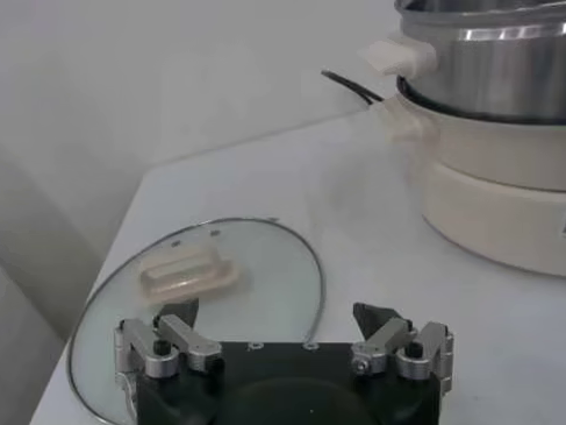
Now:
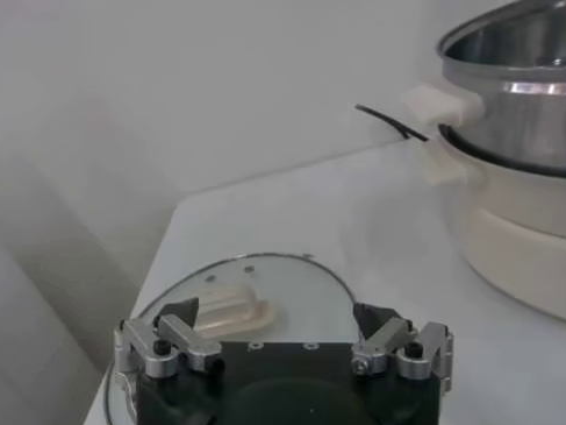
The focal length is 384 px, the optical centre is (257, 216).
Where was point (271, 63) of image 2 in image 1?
[236, 27]
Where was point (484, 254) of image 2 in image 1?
[439, 208]
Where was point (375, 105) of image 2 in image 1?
[340, 71]
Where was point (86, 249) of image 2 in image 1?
[50, 224]
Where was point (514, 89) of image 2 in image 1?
[467, 36]
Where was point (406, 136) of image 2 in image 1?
[369, 102]
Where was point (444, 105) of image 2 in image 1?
[399, 56]
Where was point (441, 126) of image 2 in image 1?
[398, 81]
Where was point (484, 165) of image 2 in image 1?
[437, 117]
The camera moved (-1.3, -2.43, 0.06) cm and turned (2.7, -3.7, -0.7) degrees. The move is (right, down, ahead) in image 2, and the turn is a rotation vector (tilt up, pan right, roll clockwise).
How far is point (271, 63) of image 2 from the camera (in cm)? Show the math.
Same point in image 1: (236, 27)
Lens distortion: small
Without the rotation = (236, 27) rotated by (-2.7, 3.7, 0.7) degrees = (263, 49)
Shift in y = 49 - 63 = -14 px
Pixels from centre = 49 - 216 = -167 px
Depth = (focal length * move down - pixels from centre * move ahead) / shift = (384 * (-2.43) - (-167) * 0.06) / (-14) = (-933.12 - (-10.02)) / (-14) = -923.1 / (-14) = 65.9 cm
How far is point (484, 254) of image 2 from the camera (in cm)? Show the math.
Same point in image 1: (439, 208)
Lens distortion: small
Without the rotation = (439, 208) rotated by (-2.7, 3.7, 0.7) degrees = (470, 229)
Shift in y = 229 - 254 = -25 px
Pixels from centre = 229 - 216 = 13 px
Depth = (focal length * move down - pixels from centre * move ahead) / shift = (384 * (-2.43) - 13 * 0.06) / (-25) = (-933.12 - 0.78) / (-25) = -933.9 / (-25) = 37.4 cm
